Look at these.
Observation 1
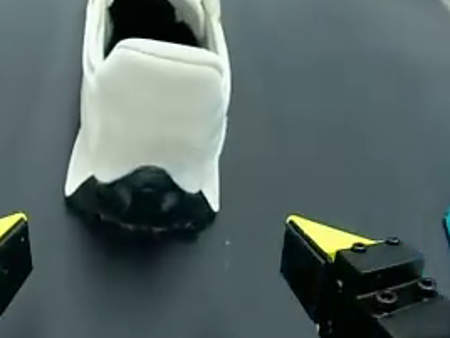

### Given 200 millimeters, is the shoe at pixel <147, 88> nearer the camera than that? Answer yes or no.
yes

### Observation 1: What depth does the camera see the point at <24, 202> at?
Looks like 191 millimeters.

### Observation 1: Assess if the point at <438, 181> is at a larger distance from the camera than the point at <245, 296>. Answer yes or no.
yes

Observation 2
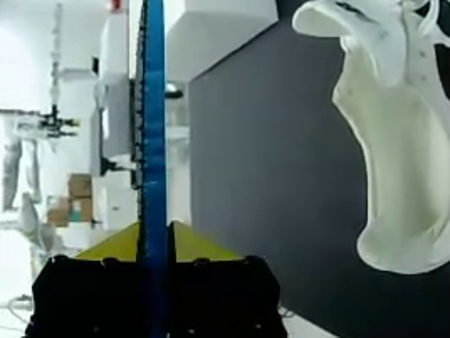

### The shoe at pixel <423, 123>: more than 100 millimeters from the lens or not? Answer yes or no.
yes

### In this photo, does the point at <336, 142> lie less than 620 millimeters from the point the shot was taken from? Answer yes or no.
yes

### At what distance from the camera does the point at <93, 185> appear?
Around 4025 millimeters.

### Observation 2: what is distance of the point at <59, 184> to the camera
About 3935 millimeters from the camera.

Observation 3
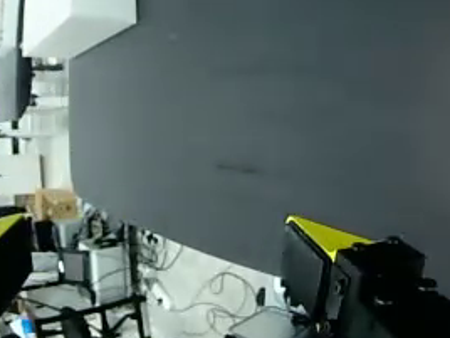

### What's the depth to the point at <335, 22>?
Its depth is about 354 millimeters.

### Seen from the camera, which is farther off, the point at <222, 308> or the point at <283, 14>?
Probably the point at <222, 308>.

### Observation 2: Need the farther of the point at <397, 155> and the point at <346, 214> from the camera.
The more distant is the point at <346, 214>.

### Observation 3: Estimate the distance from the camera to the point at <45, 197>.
I'd say 2853 millimeters.

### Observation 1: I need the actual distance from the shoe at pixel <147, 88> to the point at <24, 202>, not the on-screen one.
Straight line: 127 millimeters.

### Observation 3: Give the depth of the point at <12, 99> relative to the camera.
Estimated at 1587 millimeters.

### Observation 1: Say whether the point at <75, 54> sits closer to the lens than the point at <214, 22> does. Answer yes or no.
no

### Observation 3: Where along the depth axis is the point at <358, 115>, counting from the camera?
I'd estimate 355 millimeters.

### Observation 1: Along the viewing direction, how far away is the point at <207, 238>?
Its depth is about 211 millimeters.

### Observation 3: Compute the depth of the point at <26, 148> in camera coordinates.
Looks like 3687 millimeters.

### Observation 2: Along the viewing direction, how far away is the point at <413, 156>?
Roughly 239 millimeters.

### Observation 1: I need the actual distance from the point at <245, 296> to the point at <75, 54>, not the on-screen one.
It's about 219 millimeters.

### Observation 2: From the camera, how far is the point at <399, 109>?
229 millimeters, roughly.

